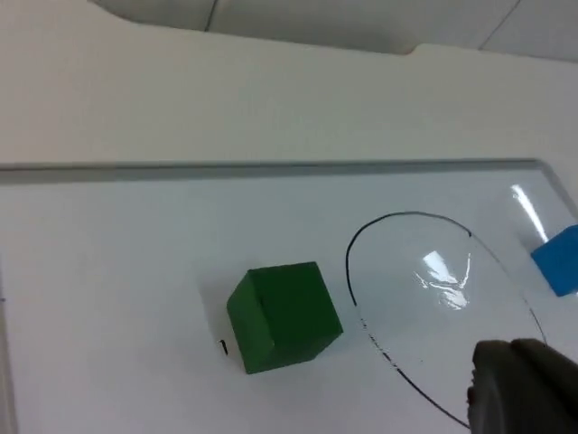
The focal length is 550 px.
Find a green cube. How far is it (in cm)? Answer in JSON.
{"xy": [284, 316], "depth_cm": 32.8}
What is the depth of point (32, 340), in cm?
31.5
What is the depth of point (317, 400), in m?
0.365
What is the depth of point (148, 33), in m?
0.515
